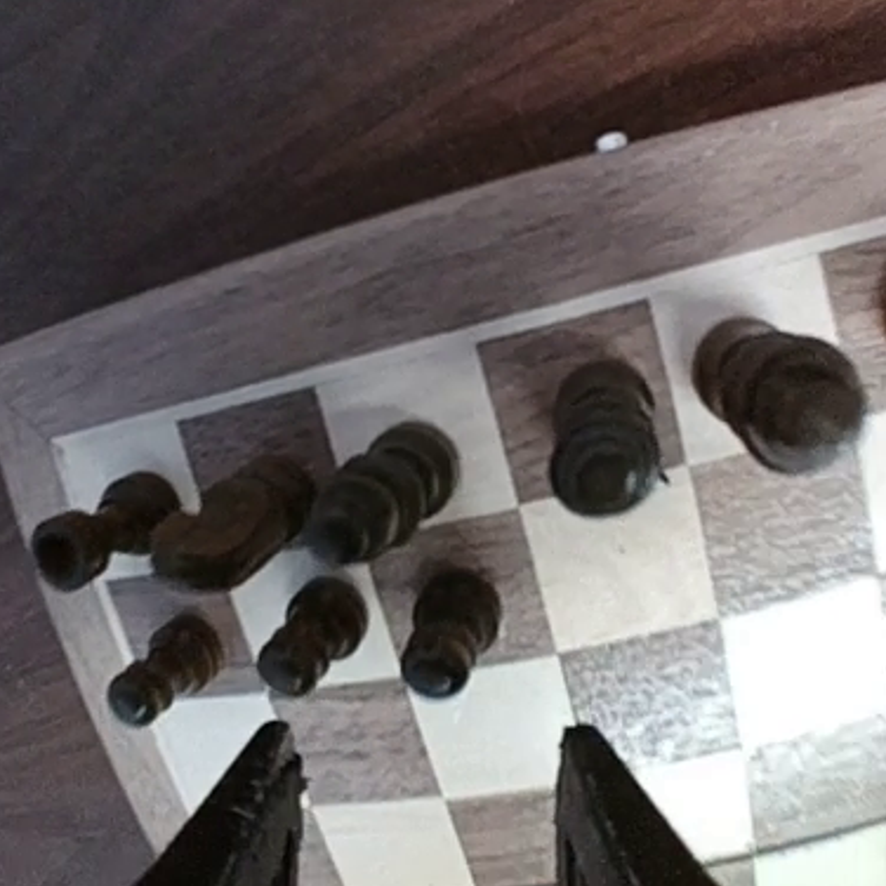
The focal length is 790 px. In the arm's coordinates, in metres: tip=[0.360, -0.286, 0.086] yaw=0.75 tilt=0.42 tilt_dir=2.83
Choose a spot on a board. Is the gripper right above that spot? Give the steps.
Board: pixel (863, 668)
Going straight down, the gripper lands at: (465, 680)
Gap right in the picture ≈ 0.072 m
Gap up in the picture ≈ -0.009 m
Picture right, in the arm's axes = (cos(yaw), sin(yaw)) = (cos(0.75), sin(0.75)) = (0.732, 0.682)
Picture up, in the arm's axes = (-sin(yaw), cos(yaw)) = (-0.682, 0.732)
Move = gap right · picture right + gap up · picture up = 0.072 · (0.732, 0.682) + (-0.009) · (-0.682, 0.732) = (0.059, 0.043) m
New position = tip + move = (0.360, -0.286) + (0.059, 0.043) = (0.419, -0.243) m
Distance to move = √(0.059² + 0.043²) = 0.073 m
Lined up (within 0.02 m)? 0.073 ≥ 0.02, so no
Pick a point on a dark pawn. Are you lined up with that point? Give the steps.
Dark pawn: pixel (324, 627)
Going straight down, the gripper lands at: (465, 680)
Gap right in the picture ≈ -0.028 m
Gap up in the picture ≈ 0.000 m
Picture right, in the arm's axes = (cos(yaw), sin(yaw)) = (cos(0.75), sin(0.75)) = (0.732, 0.682)
Picture up, in the arm's axes = (-sin(yaw), cos(yaw)) = (-0.682, 0.732)
Move = gap right · picture right + gap up · picture up = -0.028 · (0.732, 0.682) + 0.000 · (-0.682, 0.732) = (-0.020, -0.019) m
New position = tip + move = (0.360, -0.286) + (-0.020, -0.019) = (0.340, -0.305) m
Distance to move = √((-0.020)² + (-0.019)²) = 0.028 m
Lined up (within 0.02 m)? 0.028 ≥ 0.02, so no
